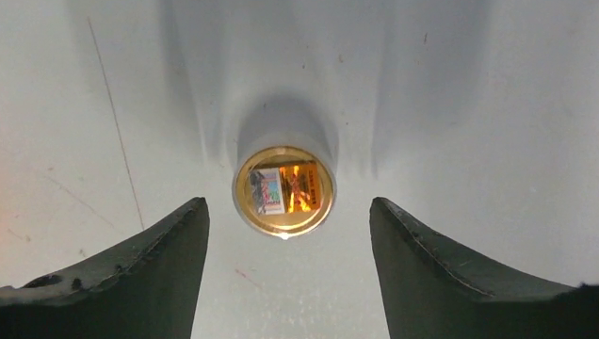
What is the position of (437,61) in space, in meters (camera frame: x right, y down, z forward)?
(0.050, -0.039, 0.147)

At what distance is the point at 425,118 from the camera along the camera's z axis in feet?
0.504

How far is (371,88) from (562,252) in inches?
4.24

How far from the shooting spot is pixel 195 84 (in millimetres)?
152

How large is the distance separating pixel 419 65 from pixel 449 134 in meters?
0.029

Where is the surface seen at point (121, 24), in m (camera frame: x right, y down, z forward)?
(-0.065, -0.053, 0.145)

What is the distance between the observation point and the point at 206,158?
0.161m

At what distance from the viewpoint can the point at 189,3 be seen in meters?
0.142

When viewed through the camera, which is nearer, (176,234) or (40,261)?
(176,234)

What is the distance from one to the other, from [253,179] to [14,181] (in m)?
0.105

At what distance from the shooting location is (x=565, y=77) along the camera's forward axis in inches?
5.80

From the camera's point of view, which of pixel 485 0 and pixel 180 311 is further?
pixel 485 0

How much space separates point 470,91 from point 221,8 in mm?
96

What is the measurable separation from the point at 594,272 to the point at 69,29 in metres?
0.232

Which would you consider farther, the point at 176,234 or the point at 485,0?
the point at 485,0

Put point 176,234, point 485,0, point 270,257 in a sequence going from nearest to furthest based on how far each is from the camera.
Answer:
point 176,234, point 485,0, point 270,257

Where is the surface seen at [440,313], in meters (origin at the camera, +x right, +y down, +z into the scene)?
(0.029, 0.029, 0.084)

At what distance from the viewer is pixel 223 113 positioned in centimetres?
15.5

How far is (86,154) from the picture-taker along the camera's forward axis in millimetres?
162

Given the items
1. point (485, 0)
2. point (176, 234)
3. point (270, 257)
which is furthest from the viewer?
point (270, 257)

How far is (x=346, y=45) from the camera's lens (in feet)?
0.477

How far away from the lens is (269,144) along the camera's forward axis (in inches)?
6.23

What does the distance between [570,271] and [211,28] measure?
177 mm
